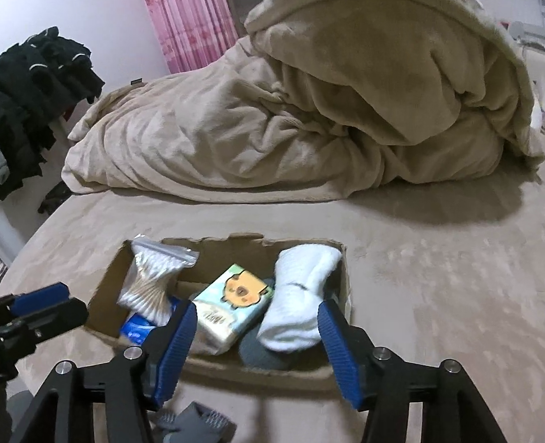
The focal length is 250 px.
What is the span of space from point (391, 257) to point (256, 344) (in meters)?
0.19

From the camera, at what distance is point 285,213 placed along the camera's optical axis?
0.38 metres

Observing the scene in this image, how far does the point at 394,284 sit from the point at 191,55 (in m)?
3.01

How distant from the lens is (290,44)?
258mm

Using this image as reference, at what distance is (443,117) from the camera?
0.820ft

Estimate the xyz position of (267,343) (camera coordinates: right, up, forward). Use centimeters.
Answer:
(-0.3, -9.0, 17.2)

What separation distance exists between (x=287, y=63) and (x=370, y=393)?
36.8 cm

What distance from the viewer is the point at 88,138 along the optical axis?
58.1 cm

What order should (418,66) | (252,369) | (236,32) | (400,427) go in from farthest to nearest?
(236,32)
(418,66)
(252,369)
(400,427)

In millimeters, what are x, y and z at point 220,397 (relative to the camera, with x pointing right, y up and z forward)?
(-46, -161, 188)

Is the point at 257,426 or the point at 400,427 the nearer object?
the point at 400,427

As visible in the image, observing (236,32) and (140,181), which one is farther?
(236,32)

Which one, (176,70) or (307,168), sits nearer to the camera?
(307,168)

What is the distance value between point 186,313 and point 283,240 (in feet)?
0.47

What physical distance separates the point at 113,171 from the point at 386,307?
1.997ft

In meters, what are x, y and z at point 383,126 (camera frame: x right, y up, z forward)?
(0.155, 0.134, 0.311)

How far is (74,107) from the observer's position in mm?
1244

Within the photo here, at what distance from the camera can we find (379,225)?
32.0 cm

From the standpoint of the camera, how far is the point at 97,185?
0.62 meters

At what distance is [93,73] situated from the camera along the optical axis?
124.8cm

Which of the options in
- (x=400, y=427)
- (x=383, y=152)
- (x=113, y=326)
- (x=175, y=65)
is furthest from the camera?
(x=175, y=65)

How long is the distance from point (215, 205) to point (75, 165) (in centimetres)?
57.3

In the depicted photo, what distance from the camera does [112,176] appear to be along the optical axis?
0.52m
